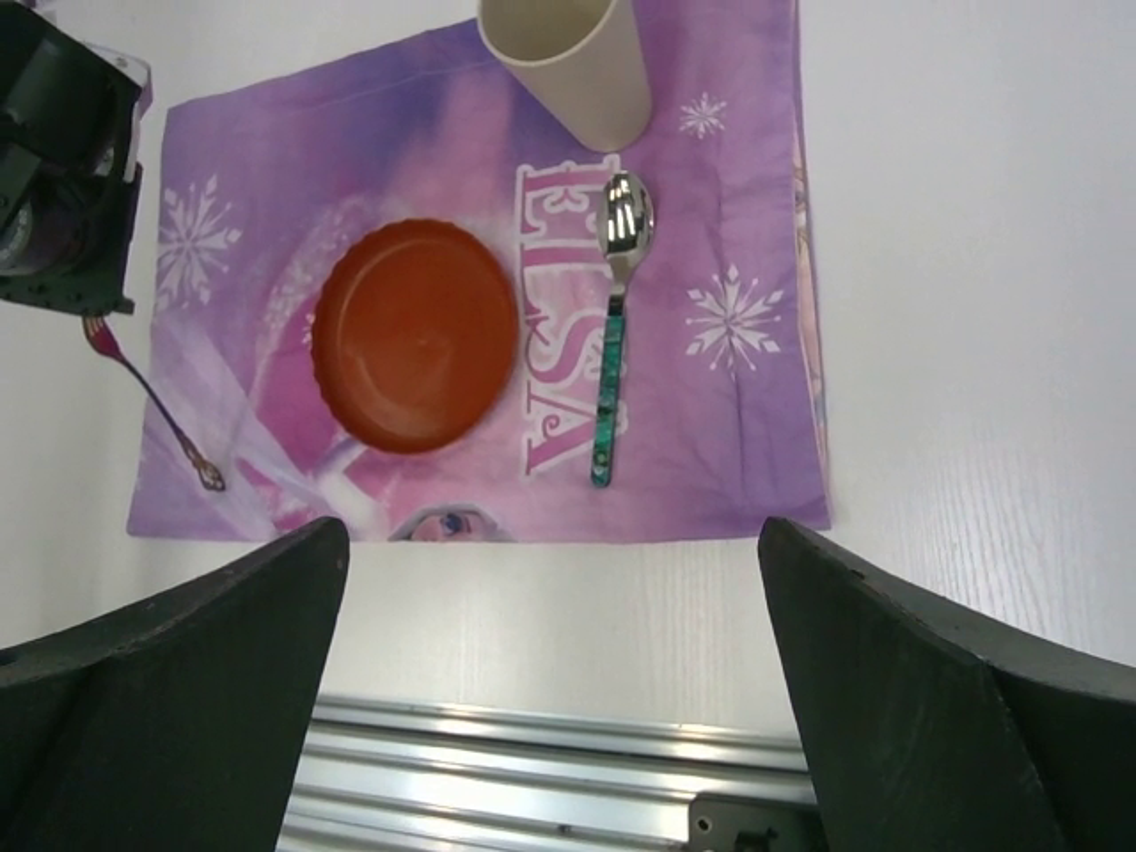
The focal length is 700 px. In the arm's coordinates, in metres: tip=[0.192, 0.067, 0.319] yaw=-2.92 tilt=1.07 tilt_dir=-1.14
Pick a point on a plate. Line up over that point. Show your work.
Plate: pixel (416, 332)
Spot straight below the gripper: (727, 539)
Error right in the image ≈ -0.228 m
Error up in the image ≈ 0.155 m
Image right, in the arm's axes = (cos(yaw), sin(yaw)) = (cos(-2.92), sin(-2.92)) = (-0.976, -0.220)
Image up, in the arm's axes = (-sin(yaw), cos(yaw)) = (0.220, -0.976)
Move = error right * image right + error up * image up = -0.228 * (-0.976, -0.220) + 0.155 * (0.220, -0.976) = (0.257, -0.101) m
Goal = tip + move = (0.192, 0.067) + (0.257, -0.101) = (0.449, -0.034) m
Length of the move = sqrt(0.257^2 + (-0.101)^2) = 0.276 m
Lined up to begin with (within 0.02 m)? 0.276 >= 0.02, so no
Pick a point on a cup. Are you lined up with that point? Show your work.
Cup: pixel (574, 52)
Spot straight below the gripper: (727, 539)
Error right in the image ≈ -0.058 m
Error up in the image ≈ 0.259 m
Image right, in the arm's axes = (cos(yaw), sin(yaw)) = (cos(-2.92), sin(-2.92)) = (-0.976, -0.220)
Image up, in the arm's axes = (-sin(yaw), cos(yaw)) = (0.220, -0.976)
Move = error right * image right + error up * image up = -0.058 * (-0.976, -0.220) + 0.259 * (0.220, -0.976) = (0.114, -0.240) m
Goal = tip + move = (0.192, 0.067) + (0.114, -0.240) = (0.306, -0.173) m
Length of the move = sqrt(0.114^2 + (-0.240)^2) = 0.266 m
Lined up (within 0.02 m)? 0.266 >= 0.02, so no
